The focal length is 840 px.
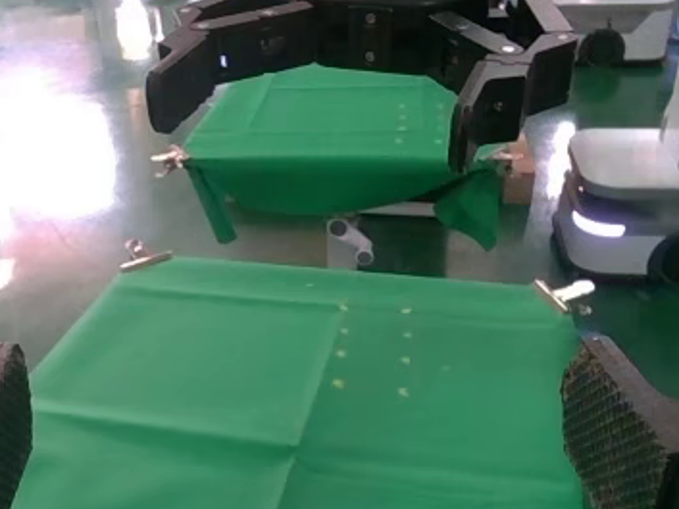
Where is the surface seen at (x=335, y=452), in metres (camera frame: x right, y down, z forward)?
(-0.006, 0.202, 0.844)

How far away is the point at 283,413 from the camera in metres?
0.893

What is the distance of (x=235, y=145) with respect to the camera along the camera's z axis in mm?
1723

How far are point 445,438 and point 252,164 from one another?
0.941 metres

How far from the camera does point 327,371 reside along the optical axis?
0.963m

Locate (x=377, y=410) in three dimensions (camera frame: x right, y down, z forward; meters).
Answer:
(0.039, 0.170, 0.908)

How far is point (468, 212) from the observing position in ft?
5.730

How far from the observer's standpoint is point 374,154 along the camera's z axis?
67.06 inches

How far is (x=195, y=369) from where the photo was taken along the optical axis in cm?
95.3

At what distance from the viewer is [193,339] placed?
1006mm

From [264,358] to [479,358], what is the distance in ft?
0.835

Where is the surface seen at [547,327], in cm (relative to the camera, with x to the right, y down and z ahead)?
(25.4, 9.4, 107.6)

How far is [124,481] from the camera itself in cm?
78.5

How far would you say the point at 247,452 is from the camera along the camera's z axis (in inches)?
32.88
